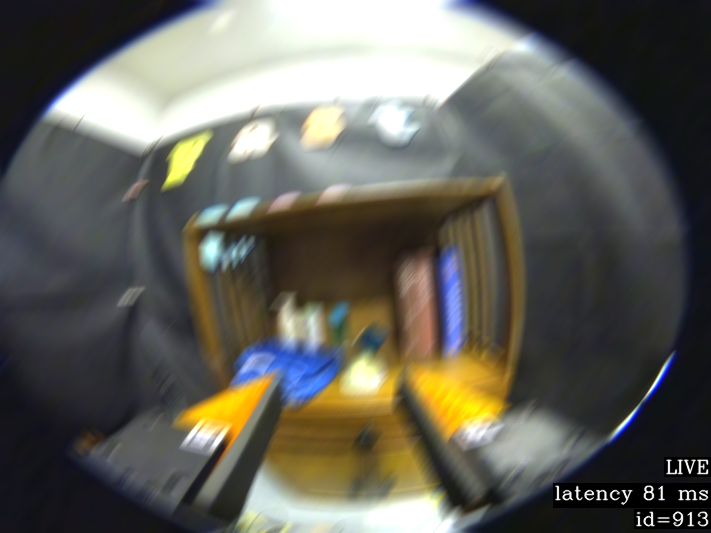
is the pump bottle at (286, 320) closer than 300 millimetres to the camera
No.

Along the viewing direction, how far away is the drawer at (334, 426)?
The drawer at (334, 426) lies at roughly 339 millimetres from the camera.

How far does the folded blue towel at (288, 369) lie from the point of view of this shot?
The photo places the folded blue towel at (288, 369) at a depth of 401 millimetres.

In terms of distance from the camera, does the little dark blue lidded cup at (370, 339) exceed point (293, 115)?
No.

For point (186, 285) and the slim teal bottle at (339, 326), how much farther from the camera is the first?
From the camera, point (186, 285) is more distant than the slim teal bottle at (339, 326) by 408 millimetres.

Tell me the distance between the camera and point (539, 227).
Point (539, 227) lies at roughly 782 millimetres from the camera.

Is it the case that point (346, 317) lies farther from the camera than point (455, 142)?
No.

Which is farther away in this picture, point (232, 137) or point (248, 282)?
Of the pair point (232, 137) and point (248, 282), the one farther out is point (232, 137).

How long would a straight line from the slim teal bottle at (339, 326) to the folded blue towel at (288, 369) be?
The segment joining the slim teal bottle at (339, 326) and the folded blue towel at (288, 369) has a length of 231 millimetres.

